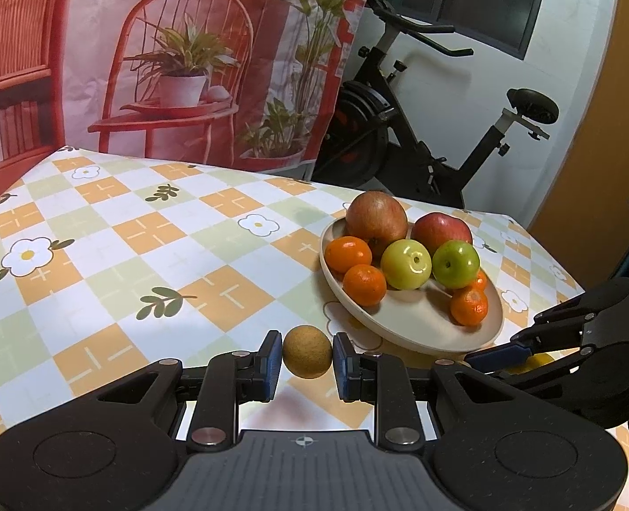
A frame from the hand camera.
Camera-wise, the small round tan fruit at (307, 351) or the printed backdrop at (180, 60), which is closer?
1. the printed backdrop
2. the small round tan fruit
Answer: 2
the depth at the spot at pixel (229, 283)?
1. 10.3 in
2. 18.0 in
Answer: 1
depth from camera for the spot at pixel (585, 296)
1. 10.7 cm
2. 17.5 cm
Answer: 2
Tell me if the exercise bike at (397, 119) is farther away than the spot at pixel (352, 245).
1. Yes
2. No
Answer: 1
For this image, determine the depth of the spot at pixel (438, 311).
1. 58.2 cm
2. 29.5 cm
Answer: 2
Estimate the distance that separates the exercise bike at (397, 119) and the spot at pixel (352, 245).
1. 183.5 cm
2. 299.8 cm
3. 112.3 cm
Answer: 3
